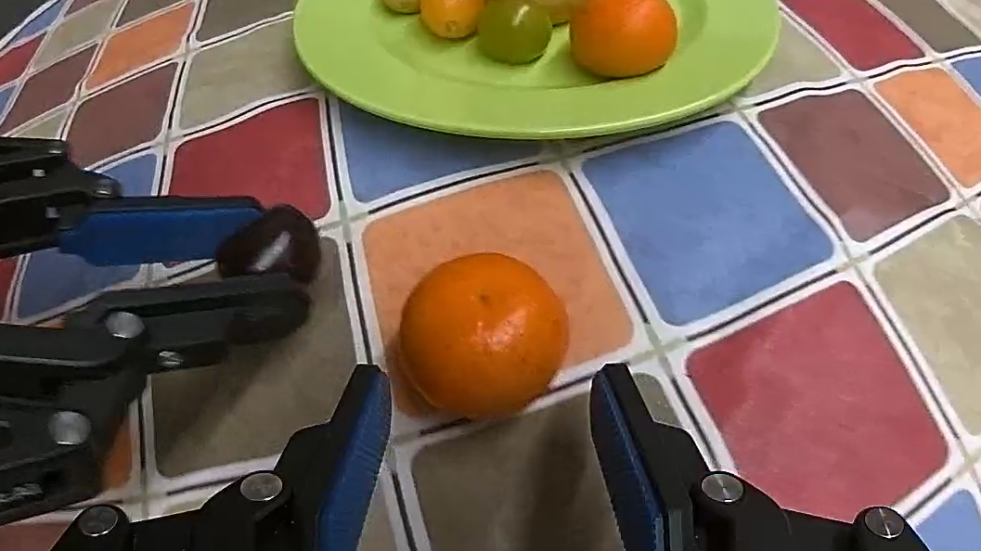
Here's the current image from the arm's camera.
For my lab report, what is the width of the orange located at (x=484, y=328)? A rough figure will do. Reply in plain English. -> The orange located at (x=484, y=328) measures 4 centimeters across.
please estimate depth for the green plate
A rough figure will do. Reply in plain English. -> The picture puts the green plate at a depth of 22 centimeters.
Between the orange located at (x=484, y=328) and the green plate located at (x=380, y=60), how far is it? A rough figure will do. Reply in plain English. -> As the crow flies, the green plate located at (x=380, y=60) to the orange located at (x=484, y=328) is 14 centimeters.
